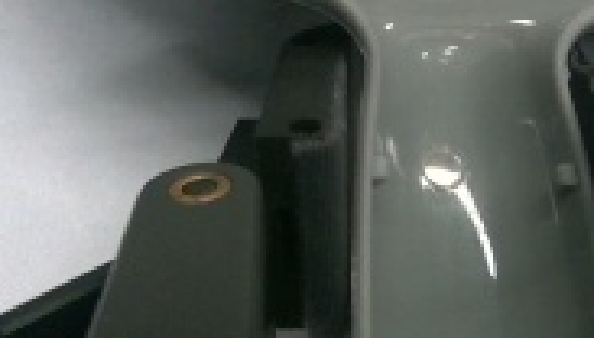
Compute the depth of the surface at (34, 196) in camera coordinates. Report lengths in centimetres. 11.1
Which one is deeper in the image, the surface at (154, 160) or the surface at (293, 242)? surface at (154, 160)
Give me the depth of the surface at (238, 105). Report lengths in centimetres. 11.8
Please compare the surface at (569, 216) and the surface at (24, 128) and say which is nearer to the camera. surface at (569, 216)
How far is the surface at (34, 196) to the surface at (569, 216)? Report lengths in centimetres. 7.7
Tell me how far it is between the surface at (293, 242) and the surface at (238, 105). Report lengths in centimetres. 4.2
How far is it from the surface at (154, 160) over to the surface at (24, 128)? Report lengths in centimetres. 2.0
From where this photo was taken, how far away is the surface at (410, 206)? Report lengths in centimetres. 8.8
